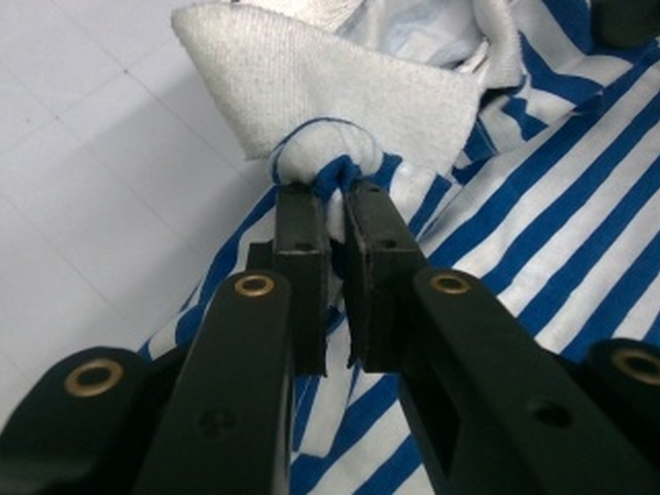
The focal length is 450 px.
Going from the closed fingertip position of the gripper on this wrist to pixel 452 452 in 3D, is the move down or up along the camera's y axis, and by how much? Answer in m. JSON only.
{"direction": "down", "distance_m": 0.037}

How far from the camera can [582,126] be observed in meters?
0.19

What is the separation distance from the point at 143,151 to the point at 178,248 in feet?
0.12

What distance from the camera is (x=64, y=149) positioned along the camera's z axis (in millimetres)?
146

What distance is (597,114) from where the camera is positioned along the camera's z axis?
19.4 cm

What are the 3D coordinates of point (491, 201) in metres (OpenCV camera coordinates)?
(0.059, -0.017, 0.168)

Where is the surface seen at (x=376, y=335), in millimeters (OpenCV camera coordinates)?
(9, 17, 86)

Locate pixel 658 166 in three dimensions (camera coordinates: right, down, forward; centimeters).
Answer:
(13.4, -3.3, 19.0)

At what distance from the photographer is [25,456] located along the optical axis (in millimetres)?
46

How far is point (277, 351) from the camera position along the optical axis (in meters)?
0.06

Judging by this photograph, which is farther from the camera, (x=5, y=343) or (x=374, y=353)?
(x=5, y=343)

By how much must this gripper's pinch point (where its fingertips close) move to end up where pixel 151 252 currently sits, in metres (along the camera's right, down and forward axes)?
(-0.056, 0.006, 0.033)

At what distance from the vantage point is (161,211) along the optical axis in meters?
0.15

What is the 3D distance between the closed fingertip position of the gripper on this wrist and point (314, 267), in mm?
25

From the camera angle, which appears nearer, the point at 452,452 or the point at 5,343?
the point at 452,452

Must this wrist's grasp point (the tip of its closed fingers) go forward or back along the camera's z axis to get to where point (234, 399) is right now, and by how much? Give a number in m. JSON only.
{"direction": "back", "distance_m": 0.054}

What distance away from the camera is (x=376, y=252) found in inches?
3.28

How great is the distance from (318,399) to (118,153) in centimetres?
10.5

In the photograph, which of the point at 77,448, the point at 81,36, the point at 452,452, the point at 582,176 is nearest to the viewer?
the point at 77,448

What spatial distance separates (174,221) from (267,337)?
3.69 inches

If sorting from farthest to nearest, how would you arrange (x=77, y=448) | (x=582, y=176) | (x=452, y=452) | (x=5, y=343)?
(x=582, y=176) → (x=5, y=343) → (x=452, y=452) → (x=77, y=448)

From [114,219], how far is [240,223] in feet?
0.13

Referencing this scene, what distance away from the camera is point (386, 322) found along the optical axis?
8.5cm

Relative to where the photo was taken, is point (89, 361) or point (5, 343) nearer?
point (89, 361)

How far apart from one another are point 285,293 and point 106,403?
0.103 feet

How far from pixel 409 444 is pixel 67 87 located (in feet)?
0.55

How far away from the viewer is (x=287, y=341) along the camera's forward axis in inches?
2.58
